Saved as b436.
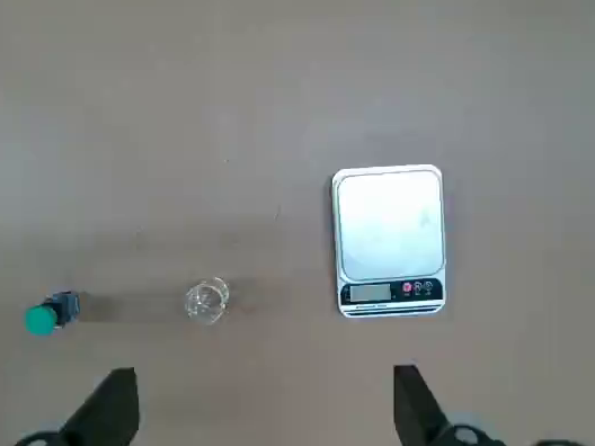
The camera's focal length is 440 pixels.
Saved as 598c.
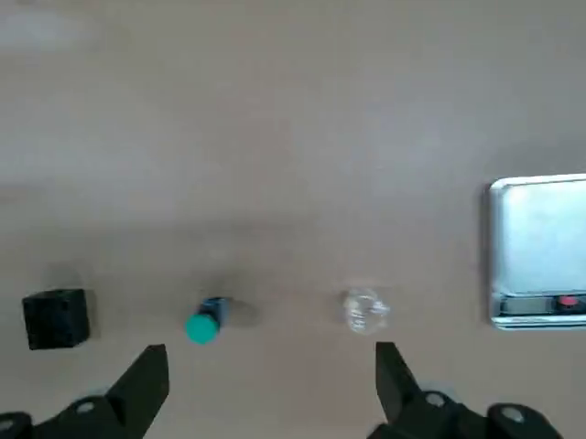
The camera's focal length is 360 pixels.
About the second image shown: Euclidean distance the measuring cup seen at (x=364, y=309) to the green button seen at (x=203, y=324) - 21.9 cm
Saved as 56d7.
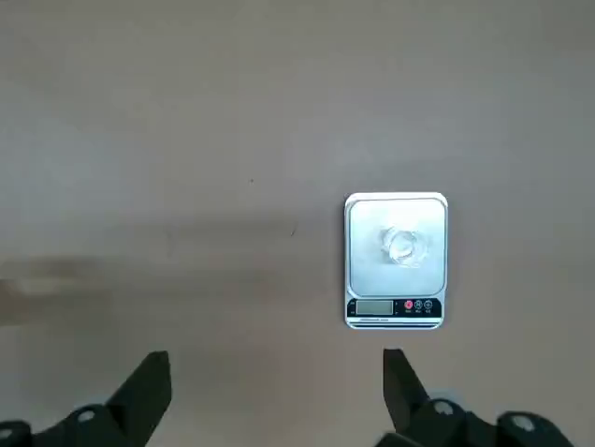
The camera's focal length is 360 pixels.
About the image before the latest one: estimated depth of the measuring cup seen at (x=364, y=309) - 49.5 cm
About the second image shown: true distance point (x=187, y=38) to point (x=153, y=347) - 46.1 cm
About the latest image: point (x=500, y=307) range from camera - 54.4 cm
